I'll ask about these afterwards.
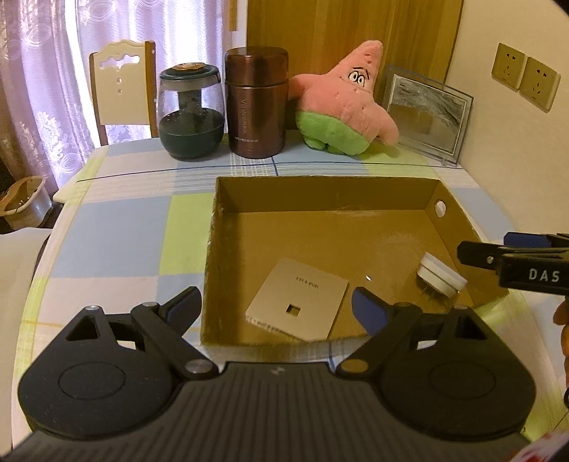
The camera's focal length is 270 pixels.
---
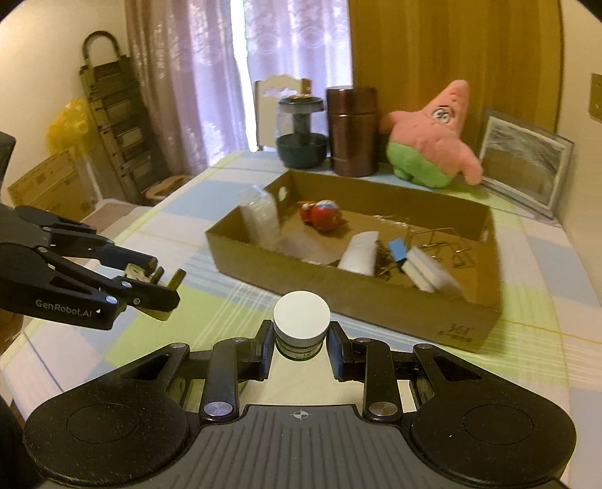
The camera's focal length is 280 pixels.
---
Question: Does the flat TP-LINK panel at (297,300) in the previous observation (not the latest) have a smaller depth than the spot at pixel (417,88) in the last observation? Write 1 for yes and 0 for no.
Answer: 1

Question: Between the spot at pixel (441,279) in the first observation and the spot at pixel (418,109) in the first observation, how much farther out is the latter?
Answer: 23.6 cm.

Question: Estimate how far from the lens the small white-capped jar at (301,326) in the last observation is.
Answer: 12.6 cm.

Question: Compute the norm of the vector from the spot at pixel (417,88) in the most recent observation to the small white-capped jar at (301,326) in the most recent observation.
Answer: 59.4 cm.

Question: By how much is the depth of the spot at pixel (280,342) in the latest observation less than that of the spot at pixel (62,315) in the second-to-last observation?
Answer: 9.5 cm.

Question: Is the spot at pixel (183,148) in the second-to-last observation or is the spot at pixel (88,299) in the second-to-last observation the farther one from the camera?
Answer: The spot at pixel (183,148) in the second-to-last observation.

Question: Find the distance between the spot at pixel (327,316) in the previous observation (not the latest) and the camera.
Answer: 25.8 cm.

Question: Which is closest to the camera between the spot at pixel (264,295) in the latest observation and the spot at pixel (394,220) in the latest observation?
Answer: The spot at pixel (264,295) in the latest observation.

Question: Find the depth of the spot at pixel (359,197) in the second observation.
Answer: 43.2 cm.

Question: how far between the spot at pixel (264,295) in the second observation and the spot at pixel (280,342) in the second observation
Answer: 20.4 cm.

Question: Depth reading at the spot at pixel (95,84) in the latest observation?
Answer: 129.0 cm.

